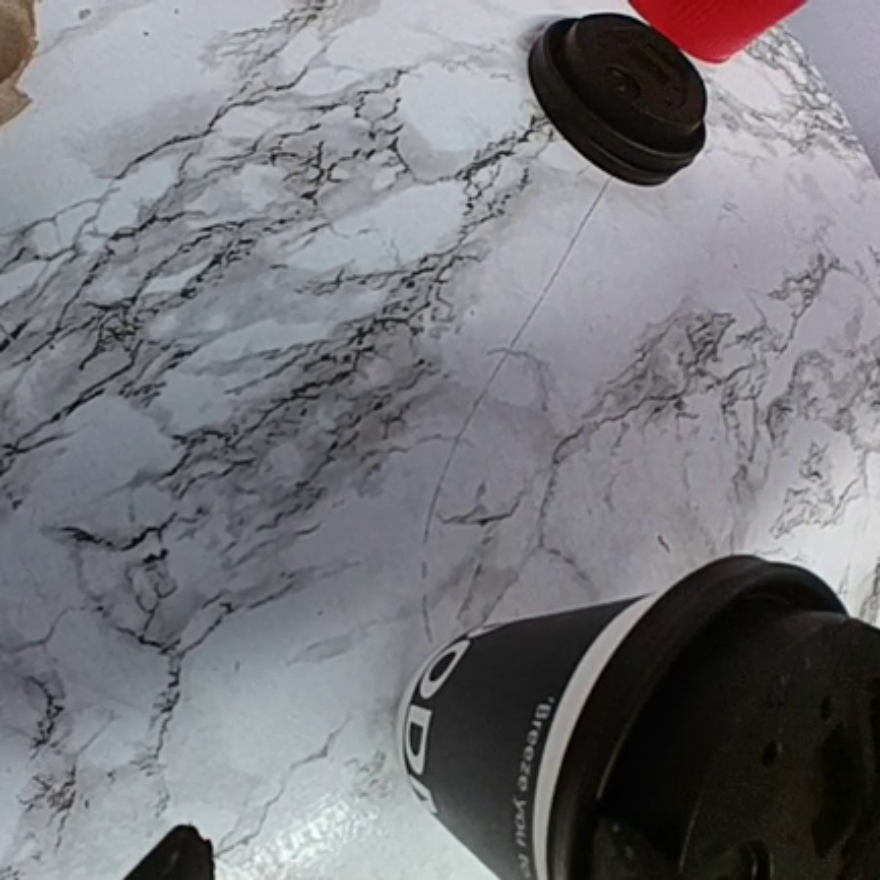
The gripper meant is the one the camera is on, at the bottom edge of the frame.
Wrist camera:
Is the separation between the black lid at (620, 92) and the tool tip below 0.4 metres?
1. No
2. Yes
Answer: 2. Yes
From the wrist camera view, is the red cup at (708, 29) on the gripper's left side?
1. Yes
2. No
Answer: 2. No
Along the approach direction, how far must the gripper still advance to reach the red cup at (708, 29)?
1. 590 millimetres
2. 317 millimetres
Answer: 2. 317 millimetres
